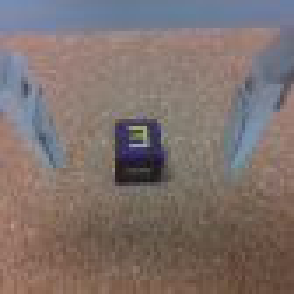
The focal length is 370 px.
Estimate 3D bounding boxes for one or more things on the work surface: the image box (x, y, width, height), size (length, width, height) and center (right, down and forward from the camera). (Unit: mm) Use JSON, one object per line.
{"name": "purple cube", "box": [116, 119, 48, 63], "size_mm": [36, 34, 36], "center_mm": [-6, 5, 281]}

